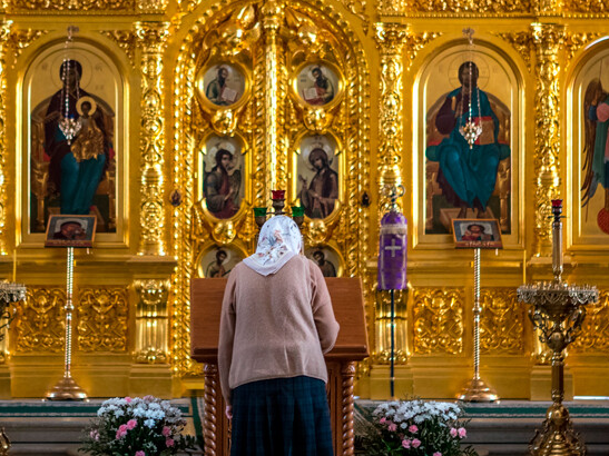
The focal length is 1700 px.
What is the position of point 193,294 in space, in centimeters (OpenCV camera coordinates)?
(-55, 33, 839)

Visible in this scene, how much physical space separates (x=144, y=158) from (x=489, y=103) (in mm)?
3079

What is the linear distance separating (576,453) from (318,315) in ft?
15.5

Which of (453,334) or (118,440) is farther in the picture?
(453,334)

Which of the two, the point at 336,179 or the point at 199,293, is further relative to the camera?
the point at 336,179

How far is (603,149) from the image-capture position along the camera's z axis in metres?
15.0

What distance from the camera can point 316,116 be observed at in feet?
49.6

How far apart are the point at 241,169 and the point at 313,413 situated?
755 centimetres

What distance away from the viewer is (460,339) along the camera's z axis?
48.9 feet

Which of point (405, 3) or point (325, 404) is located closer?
point (325, 404)

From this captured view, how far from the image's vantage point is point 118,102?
14941 mm

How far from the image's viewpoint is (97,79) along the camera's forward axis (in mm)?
14964

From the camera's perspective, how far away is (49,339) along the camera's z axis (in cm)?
1481

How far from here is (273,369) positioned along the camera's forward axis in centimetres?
769

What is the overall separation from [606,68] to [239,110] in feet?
10.7

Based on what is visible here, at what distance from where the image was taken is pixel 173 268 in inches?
582

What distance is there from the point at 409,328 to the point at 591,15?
3200mm

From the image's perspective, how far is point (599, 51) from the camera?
594 inches

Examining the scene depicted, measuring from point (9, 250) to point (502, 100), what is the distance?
179 inches

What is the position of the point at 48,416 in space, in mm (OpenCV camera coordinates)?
(-2013, 1483, 13388)

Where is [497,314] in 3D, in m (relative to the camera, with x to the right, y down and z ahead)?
(1.68, 0.75, 14.92)
